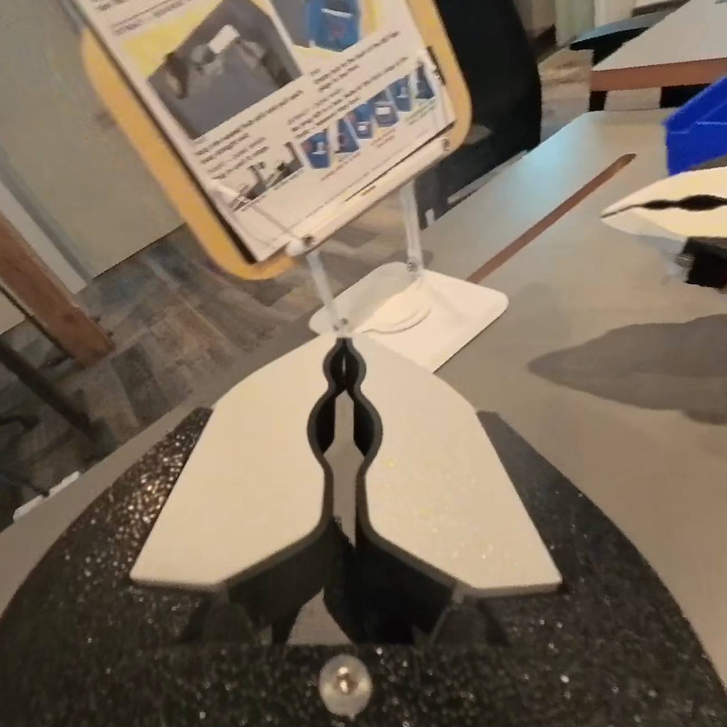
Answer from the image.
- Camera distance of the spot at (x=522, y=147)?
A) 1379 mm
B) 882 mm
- A)
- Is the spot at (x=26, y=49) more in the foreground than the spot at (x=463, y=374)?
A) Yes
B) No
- B)
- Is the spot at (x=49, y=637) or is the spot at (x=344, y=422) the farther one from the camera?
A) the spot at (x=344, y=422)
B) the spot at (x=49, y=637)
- A)
